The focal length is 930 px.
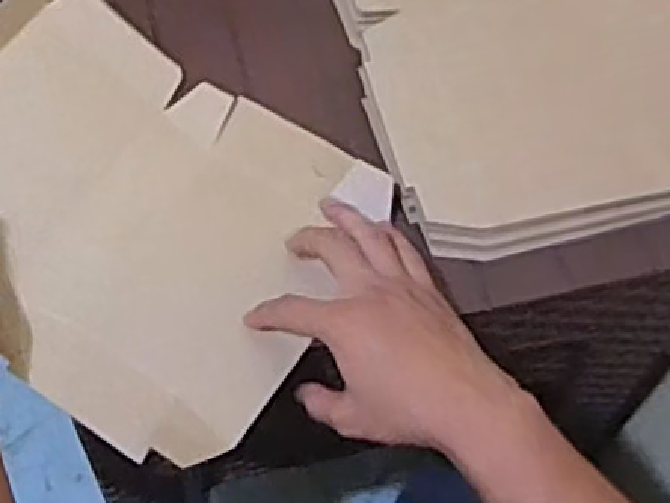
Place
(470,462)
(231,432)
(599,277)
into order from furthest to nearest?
(599,277), (231,432), (470,462)

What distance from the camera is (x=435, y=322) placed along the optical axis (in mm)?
525

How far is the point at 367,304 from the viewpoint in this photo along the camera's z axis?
532mm

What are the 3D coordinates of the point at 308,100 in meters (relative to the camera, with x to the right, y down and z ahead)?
(-0.020, -0.109, 0.684)

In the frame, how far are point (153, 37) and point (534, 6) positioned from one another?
11.17 inches

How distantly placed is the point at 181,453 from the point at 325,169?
22.3cm

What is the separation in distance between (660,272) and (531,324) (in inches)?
3.54

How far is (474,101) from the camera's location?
672 mm

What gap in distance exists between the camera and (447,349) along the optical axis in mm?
511

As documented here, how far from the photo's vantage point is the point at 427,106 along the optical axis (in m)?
0.664

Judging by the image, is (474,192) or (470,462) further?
(474,192)

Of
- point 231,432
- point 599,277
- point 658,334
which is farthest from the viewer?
point 658,334

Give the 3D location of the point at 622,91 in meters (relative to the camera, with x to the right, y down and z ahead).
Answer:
(0.200, -0.111, 0.684)

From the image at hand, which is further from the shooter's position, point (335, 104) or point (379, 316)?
point (335, 104)

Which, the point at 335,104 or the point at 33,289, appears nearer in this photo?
the point at 33,289

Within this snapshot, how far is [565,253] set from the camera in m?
0.635

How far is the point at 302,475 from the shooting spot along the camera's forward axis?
1.177 m

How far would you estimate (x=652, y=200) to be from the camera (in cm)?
64.4

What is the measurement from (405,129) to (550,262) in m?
0.132

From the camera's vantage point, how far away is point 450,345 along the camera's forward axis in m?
0.514

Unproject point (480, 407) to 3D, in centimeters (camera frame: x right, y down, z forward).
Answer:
(7.4, 8.0, 48.6)

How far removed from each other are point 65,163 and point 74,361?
0.490 feet

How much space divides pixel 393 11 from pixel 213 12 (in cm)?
13.7
